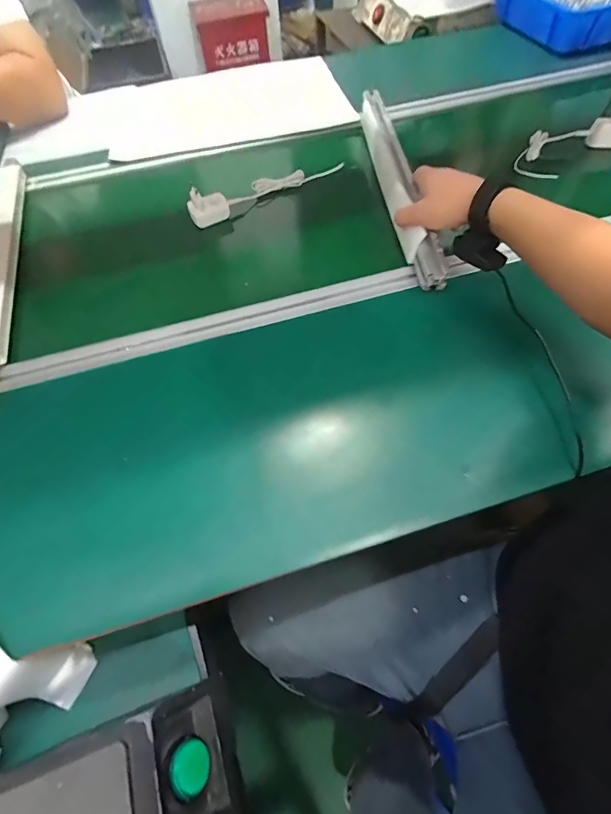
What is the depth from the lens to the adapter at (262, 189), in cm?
65.8
